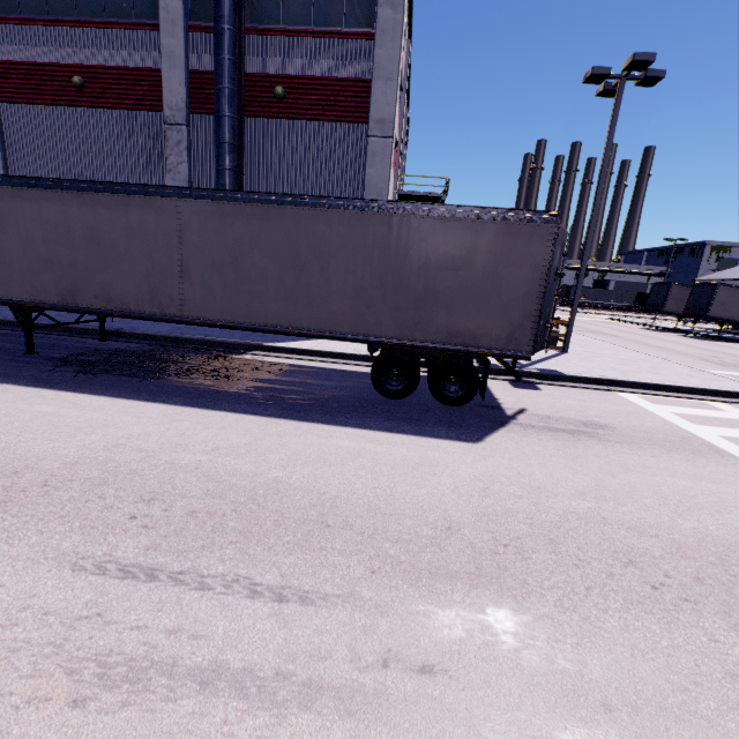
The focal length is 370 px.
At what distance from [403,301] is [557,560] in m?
5.28

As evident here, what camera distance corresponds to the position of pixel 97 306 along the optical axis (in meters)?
8.48

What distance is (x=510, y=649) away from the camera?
2.68 m

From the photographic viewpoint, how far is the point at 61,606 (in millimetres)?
2709

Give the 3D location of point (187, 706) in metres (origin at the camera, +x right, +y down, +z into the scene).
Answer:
(-1.07, 1.97, 2.17)

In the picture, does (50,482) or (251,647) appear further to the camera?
(50,482)

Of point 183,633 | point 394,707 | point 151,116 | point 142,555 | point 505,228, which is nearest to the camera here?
point 394,707

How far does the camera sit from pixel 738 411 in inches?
374

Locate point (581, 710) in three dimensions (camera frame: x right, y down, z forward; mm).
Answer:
(1329, 2141, 2318)

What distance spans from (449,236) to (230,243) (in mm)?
4529

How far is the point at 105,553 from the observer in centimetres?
323

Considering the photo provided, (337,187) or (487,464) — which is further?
(337,187)

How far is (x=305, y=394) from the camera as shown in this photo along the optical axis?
7941mm

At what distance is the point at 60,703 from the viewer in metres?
2.12

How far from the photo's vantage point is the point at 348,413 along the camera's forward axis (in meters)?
7.02

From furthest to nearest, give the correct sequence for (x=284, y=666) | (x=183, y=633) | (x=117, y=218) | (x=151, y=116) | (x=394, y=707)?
(x=151, y=116) → (x=117, y=218) → (x=183, y=633) → (x=284, y=666) → (x=394, y=707)

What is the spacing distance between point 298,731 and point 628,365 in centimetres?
1507

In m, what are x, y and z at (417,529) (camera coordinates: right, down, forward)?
(0.51, 1.69, 3.89)

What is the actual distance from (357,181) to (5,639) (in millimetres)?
15203

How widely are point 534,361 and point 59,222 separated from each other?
13.4 meters

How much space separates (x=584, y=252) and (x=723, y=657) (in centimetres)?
1436

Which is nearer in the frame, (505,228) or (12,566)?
(12,566)

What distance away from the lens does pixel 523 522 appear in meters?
4.16
